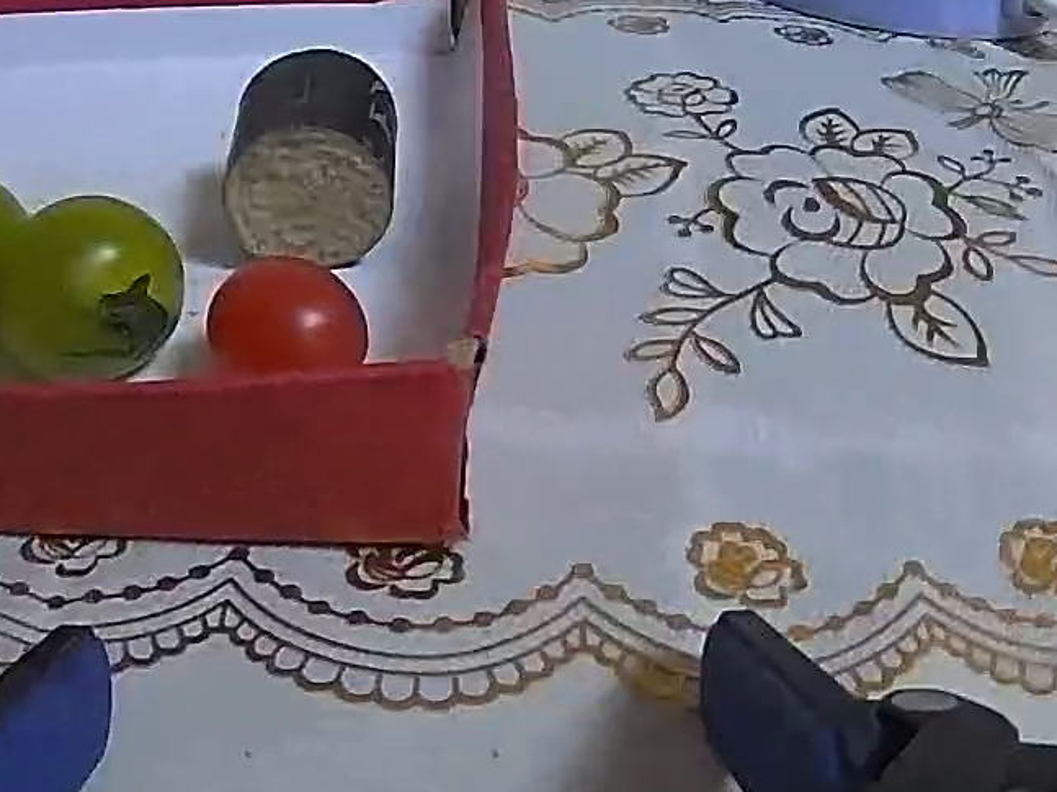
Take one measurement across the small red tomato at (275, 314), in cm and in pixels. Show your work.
Actual size: about 2.5 cm
Edge pixels: (208, 319), (360, 308)
Size in pixels = sqrt((360 - 208)^2 + (319 - 308)^2) = 152 px
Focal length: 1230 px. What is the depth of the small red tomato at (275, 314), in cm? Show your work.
Distance from the camera = focal length * actual size / size in pixels = 1230 * 2.5 / 152 = 20.2 cm
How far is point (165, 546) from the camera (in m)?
0.18
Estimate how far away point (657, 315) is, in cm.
23.3
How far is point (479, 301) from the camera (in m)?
0.18
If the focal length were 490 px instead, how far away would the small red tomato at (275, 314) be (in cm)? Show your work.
Distance from the camera = focal length * actual size / size in pixels = 490 * 2.5 / 152 = 8.1 cm
